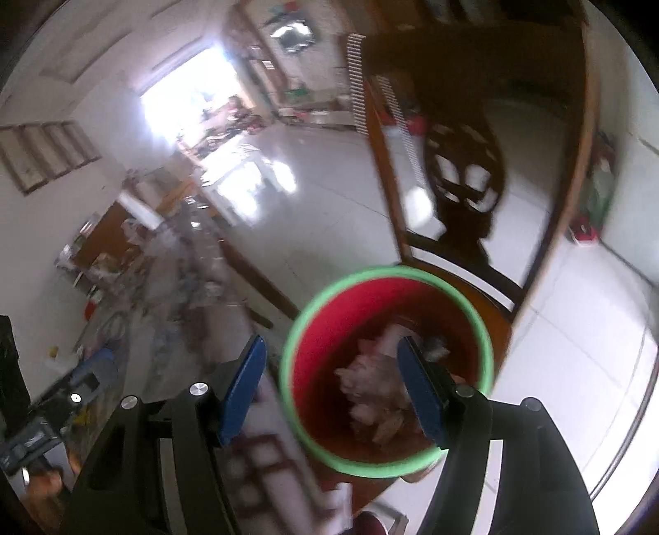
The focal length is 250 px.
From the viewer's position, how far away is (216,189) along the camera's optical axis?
7.067ft

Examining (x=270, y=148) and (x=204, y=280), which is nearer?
(x=204, y=280)

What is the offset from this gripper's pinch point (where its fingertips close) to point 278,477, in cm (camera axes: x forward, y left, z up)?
(2.8, 4.3, -12.7)

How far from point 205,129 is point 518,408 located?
510.6 cm

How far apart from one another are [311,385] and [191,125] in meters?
4.888

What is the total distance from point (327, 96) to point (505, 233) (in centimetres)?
248.5

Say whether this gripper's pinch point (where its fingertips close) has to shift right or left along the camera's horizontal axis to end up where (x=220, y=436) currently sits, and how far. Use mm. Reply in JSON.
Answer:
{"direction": "left", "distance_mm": 35}

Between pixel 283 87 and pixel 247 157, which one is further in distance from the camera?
pixel 283 87

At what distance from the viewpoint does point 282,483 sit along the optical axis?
0.499 feet

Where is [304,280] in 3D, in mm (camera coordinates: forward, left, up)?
(1385, 136, -15)

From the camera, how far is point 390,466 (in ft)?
0.585

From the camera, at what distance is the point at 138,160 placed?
259.2 cm

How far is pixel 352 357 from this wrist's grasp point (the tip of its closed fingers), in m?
0.311

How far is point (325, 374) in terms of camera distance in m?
0.384

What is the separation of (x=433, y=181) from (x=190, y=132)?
4.735m

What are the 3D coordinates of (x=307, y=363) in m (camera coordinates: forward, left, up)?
(0.348, 0.032, -0.122)

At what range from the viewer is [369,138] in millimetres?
449

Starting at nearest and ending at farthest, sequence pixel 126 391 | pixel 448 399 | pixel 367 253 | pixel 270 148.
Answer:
1. pixel 448 399
2. pixel 126 391
3. pixel 367 253
4. pixel 270 148

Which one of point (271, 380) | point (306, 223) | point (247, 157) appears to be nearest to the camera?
point (271, 380)

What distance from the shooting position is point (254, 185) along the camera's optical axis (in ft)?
8.218

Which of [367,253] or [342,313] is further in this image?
[367,253]

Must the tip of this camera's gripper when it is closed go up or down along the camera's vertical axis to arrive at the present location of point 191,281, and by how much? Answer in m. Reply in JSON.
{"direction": "up", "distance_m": 0.031}

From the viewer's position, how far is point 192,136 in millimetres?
3543

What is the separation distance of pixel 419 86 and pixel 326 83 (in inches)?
120.41

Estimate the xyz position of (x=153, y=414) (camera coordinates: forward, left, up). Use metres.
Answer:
(0.063, 0.062, -0.048)

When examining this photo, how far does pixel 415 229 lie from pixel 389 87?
1.215 feet

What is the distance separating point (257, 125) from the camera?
167.27 inches
